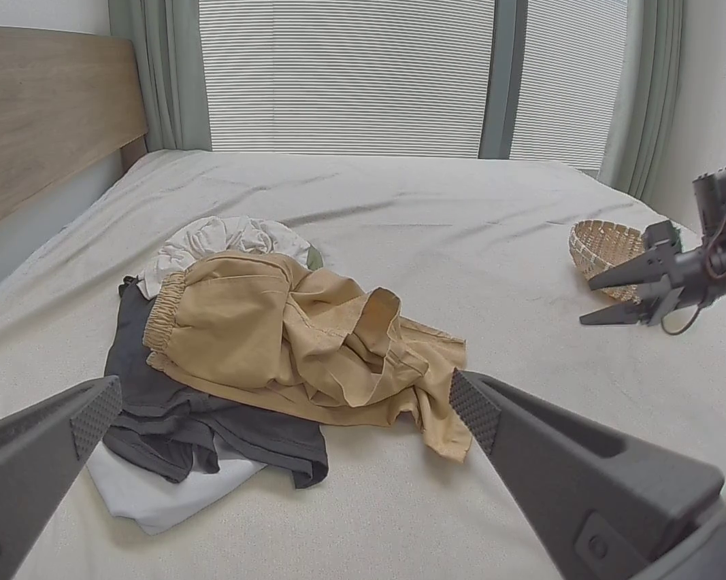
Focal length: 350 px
the spot at pixel column 130, row 466 or the spot at pixel column 409, row 247 nearer to camera
(A) the spot at pixel column 130, row 466
(B) the spot at pixel column 409, row 247
-> A
which is nearer, the spot at pixel column 78, row 15 or the spot at pixel column 52, row 24
(A) the spot at pixel column 52, row 24
(B) the spot at pixel column 78, row 15
-> A
How much extra distance from the camera does the spot at pixel column 546, row 271 have compared with the spot at pixel column 434, row 508?
(A) 596 millimetres
(B) 260 millimetres
(C) 394 millimetres
-> C
Estimate, in the real 3D scene, the distance from the spot at pixel column 409, row 247 to the spot at pixel column 434, row 508.
(A) 521 millimetres
(B) 795 millimetres
(C) 342 millimetres
(D) 224 millimetres
-> A
dist the spot at pixel column 130, row 466 to the spot at pixel column 555, row 281?
(A) 1401 millimetres
(B) 759 millimetres
-> B
